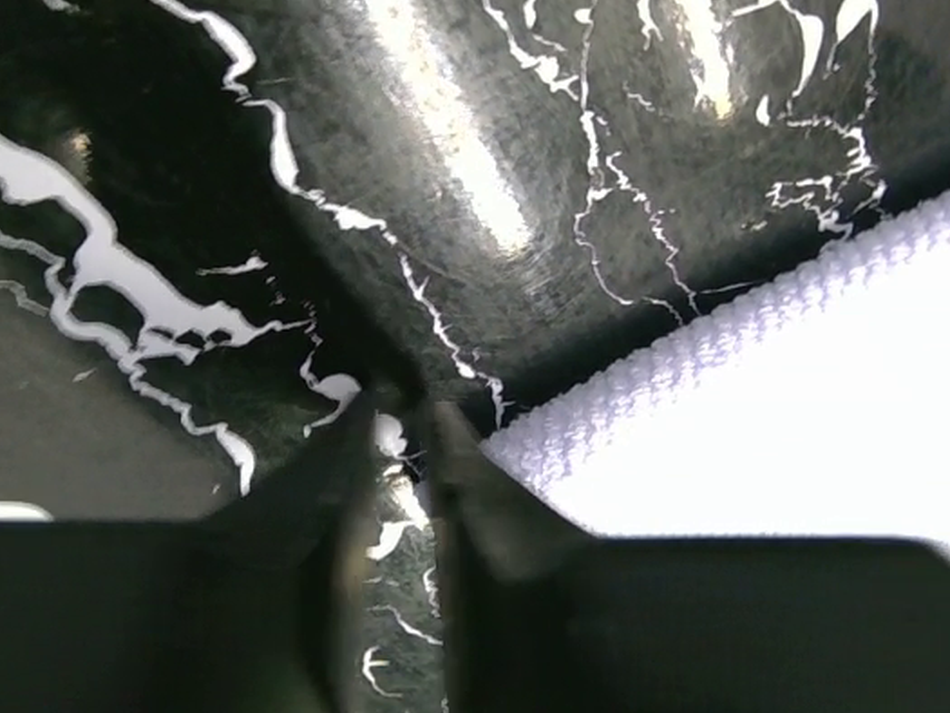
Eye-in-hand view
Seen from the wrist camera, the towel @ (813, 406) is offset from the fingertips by 105 mm right.
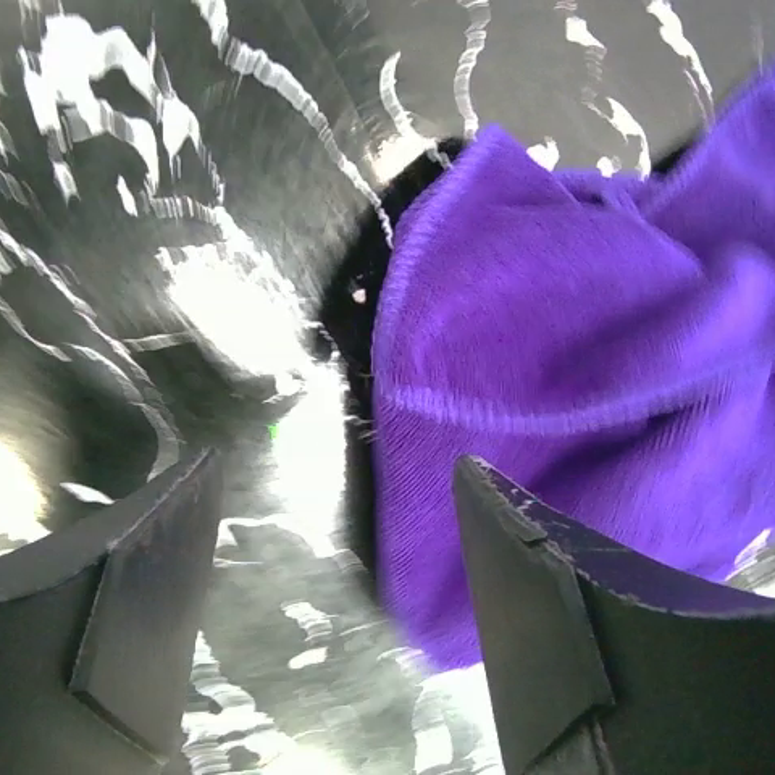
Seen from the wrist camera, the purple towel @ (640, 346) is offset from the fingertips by 88 mm right.
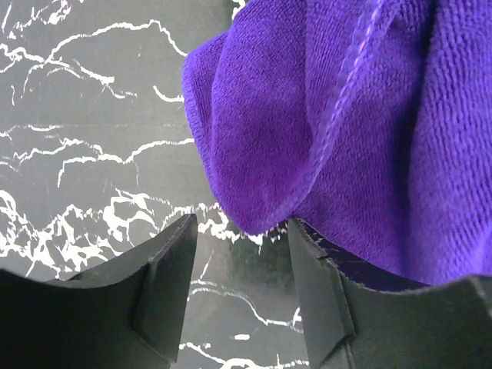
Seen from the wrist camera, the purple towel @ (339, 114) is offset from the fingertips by 30 mm right.
